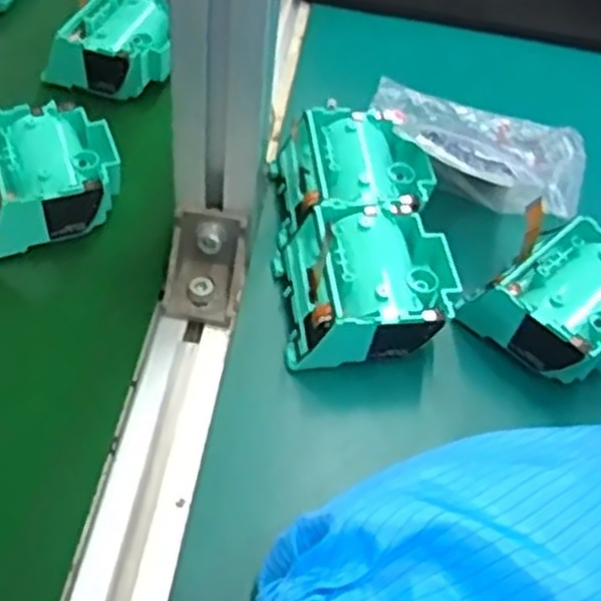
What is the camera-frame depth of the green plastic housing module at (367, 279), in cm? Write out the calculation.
Edges: (279, 280), (460, 280)
True size across the line of sight ≈ 8.9 cm
Size in pixels = 460 - 279 = 181 px
Focal length ≈ 800 px
Depth = focal length × true size / size in pixels = 800 × 8.9 / 181 = 39.3 cm
